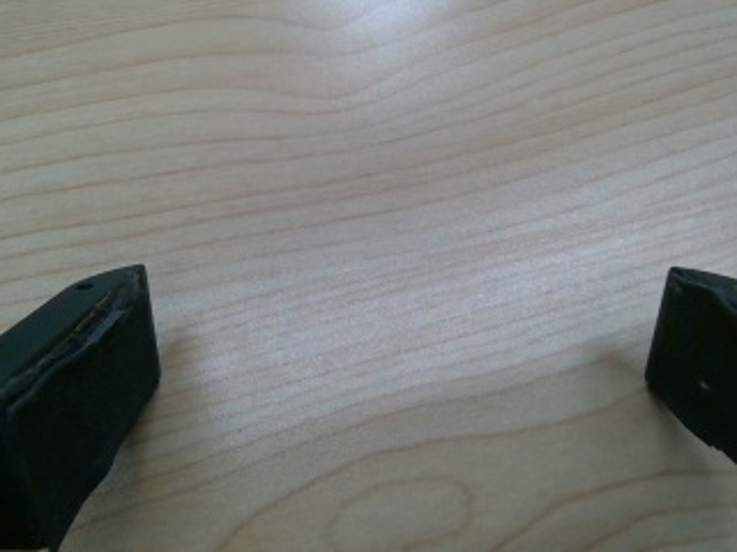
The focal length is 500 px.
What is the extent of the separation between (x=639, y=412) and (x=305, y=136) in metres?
0.09

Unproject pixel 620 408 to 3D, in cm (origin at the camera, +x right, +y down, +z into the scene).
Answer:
(4.7, 2.5, 9.4)

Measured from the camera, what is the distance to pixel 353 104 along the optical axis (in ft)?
0.41

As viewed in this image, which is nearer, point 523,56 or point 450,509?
point 450,509

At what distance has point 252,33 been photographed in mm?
133

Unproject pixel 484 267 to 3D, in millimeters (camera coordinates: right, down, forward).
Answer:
(24, -2, 106)

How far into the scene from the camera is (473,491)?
8.8 centimetres

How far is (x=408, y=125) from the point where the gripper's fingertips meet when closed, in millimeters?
40

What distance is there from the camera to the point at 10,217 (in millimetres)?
108

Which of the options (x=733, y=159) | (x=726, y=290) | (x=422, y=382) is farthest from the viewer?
(x=733, y=159)

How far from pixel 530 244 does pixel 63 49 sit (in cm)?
13.0

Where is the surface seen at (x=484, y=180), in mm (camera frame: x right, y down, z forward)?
(26, -22, 115)

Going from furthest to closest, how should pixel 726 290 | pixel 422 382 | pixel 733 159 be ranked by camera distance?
pixel 733 159 > pixel 422 382 > pixel 726 290

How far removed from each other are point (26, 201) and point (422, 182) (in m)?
0.09

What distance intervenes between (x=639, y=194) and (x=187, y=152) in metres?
0.10

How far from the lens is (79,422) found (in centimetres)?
6.4

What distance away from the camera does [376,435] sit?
0.299 ft

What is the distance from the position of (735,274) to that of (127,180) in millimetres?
134

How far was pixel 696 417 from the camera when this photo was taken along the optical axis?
0.250ft

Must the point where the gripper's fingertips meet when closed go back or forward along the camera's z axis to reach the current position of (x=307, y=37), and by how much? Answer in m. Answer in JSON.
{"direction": "forward", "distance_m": 0.021}

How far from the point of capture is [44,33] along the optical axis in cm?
13.2

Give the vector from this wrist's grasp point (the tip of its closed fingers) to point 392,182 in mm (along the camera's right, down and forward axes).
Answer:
(0, -23, 2)

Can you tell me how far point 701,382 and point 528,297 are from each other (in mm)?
35

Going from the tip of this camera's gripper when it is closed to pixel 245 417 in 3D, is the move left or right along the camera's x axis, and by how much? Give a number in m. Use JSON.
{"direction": "left", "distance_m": 0.029}

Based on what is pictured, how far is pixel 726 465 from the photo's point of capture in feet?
0.30

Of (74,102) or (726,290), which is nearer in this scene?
(726,290)

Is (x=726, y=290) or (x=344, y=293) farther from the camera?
(x=344, y=293)
